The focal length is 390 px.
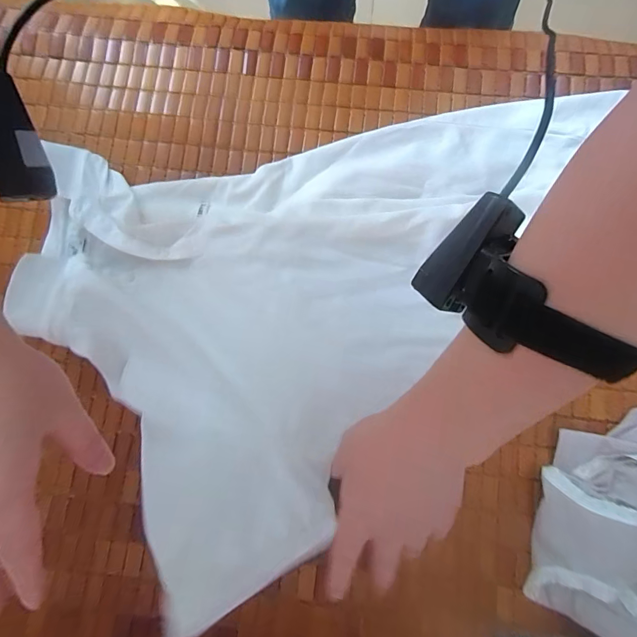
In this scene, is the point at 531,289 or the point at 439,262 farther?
the point at 439,262

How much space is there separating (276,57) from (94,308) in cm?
36.9

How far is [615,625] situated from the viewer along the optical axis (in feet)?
1.214

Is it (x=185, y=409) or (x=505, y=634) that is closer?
(x=185, y=409)

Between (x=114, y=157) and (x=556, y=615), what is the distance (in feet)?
2.234

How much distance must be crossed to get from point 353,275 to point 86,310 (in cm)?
27.5

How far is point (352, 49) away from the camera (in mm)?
457

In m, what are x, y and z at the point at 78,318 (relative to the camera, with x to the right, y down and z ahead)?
(-0.242, -0.005, 0.408)

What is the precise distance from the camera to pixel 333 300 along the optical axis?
392 millimetres

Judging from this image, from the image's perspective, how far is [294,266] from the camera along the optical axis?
1.291ft

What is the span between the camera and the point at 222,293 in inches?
15.44

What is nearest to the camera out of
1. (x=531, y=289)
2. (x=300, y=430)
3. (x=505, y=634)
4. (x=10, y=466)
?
(x=531, y=289)

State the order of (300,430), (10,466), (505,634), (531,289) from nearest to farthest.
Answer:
(531,289) < (10,466) < (300,430) < (505,634)

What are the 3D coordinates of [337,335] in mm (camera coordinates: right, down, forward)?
(19, 13, 388)

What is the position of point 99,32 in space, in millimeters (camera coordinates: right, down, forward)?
(-284, -373, 470)

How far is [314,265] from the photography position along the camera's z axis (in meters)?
0.394

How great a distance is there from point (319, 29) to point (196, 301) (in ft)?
1.262

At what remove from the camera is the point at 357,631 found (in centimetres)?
43.4

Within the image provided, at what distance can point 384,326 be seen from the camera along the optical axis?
387 millimetres

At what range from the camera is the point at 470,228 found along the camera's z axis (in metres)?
0.211

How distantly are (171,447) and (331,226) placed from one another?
0.255m

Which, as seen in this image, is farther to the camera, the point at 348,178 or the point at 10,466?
the point at 348,178

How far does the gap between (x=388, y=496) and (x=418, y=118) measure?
0.401 metres
